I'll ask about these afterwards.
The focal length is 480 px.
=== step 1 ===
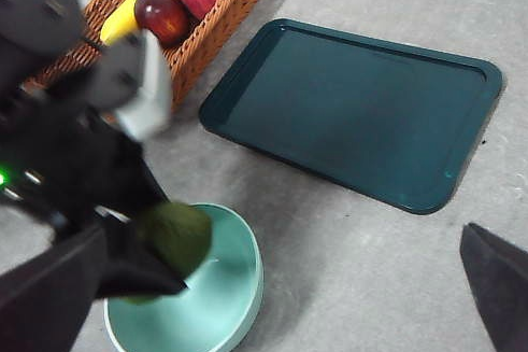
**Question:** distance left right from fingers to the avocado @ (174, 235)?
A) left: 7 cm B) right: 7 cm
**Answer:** A

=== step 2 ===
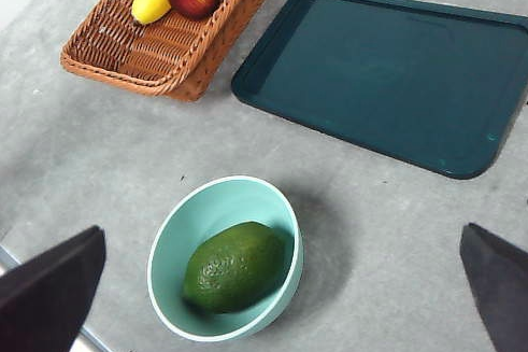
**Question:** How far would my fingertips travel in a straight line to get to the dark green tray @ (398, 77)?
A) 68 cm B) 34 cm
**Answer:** B

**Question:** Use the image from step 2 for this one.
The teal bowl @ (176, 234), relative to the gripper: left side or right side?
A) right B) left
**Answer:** B

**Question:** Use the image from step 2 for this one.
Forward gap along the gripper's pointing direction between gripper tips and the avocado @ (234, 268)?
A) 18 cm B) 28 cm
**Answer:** A

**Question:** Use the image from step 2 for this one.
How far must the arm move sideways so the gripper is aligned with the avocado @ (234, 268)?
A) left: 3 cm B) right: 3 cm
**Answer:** A

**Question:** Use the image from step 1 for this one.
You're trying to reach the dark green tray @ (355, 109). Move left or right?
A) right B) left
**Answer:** A

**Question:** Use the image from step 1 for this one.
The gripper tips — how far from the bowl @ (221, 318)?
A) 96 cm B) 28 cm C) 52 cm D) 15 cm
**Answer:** B

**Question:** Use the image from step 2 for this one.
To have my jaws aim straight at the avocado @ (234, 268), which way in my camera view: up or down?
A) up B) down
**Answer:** B

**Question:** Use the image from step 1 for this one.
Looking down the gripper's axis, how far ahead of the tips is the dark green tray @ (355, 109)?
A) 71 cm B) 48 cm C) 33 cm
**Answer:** C

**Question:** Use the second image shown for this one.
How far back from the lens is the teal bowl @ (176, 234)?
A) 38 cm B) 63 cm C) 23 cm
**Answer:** A

